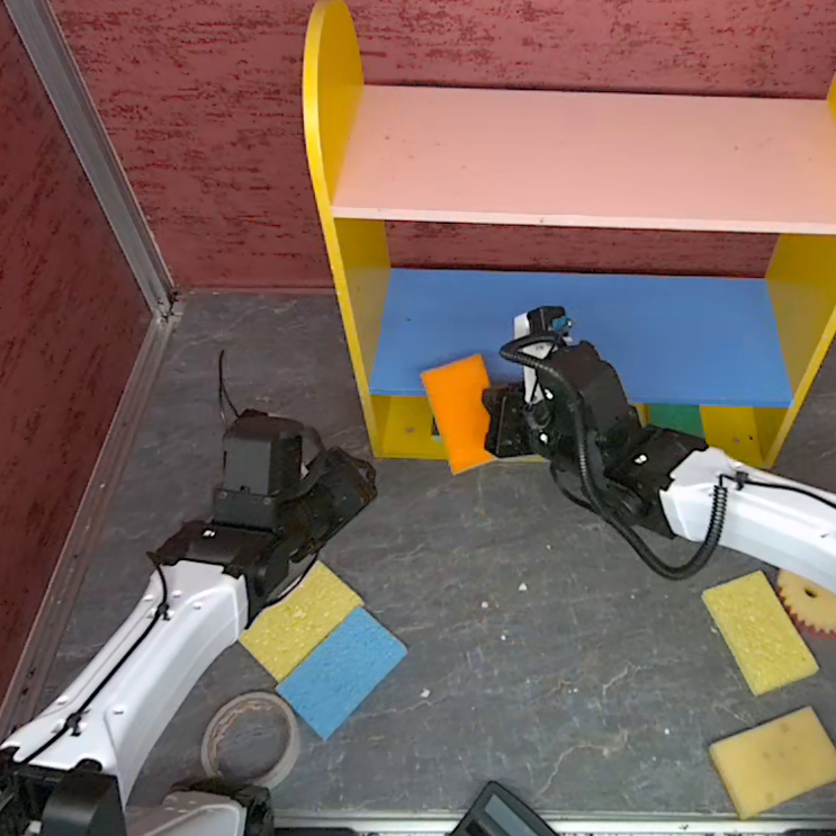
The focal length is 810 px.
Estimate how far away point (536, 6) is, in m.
0.920
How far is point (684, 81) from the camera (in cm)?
99.0
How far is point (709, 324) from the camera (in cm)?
100.6
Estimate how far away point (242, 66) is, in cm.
98.0
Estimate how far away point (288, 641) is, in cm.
88.1
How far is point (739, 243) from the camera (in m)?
1.208
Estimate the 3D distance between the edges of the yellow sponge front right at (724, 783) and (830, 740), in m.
0.117
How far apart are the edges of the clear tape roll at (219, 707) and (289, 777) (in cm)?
10.4
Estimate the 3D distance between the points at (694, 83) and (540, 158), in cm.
31.0
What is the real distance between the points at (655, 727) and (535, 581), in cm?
20.3
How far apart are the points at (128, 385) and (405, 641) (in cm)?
60.1
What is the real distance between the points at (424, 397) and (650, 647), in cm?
37.0
